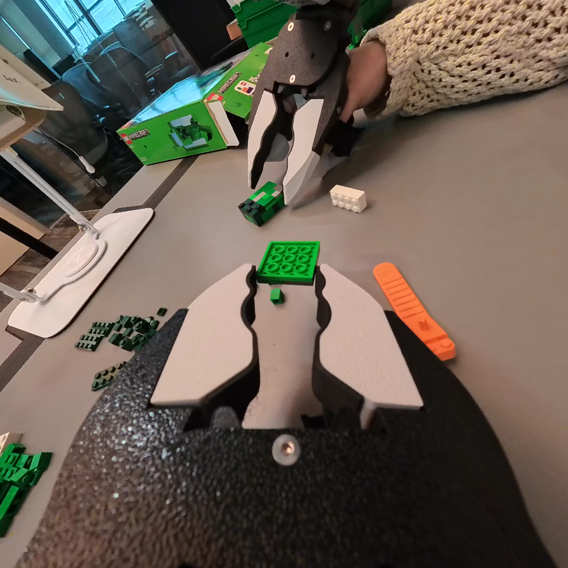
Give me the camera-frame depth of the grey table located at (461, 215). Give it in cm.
17.7

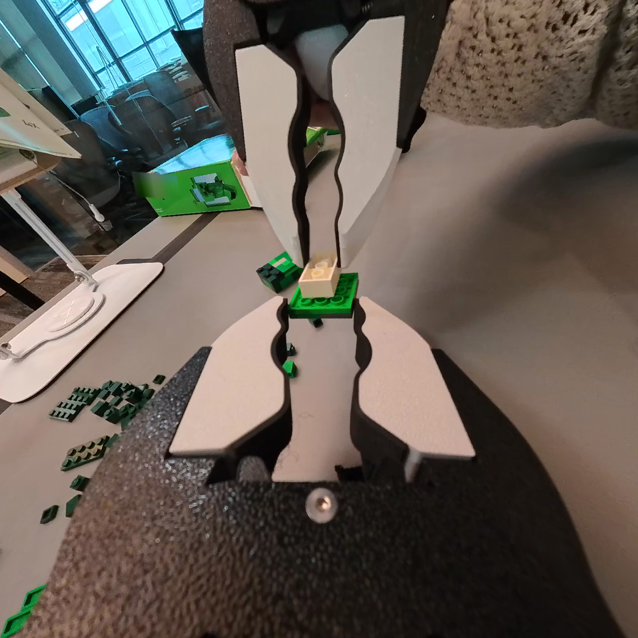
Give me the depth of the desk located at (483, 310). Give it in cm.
19.3

